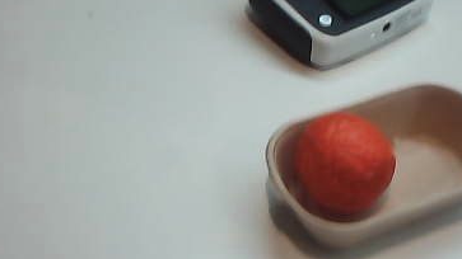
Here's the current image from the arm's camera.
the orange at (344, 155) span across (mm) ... 71
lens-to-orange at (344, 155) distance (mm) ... 406
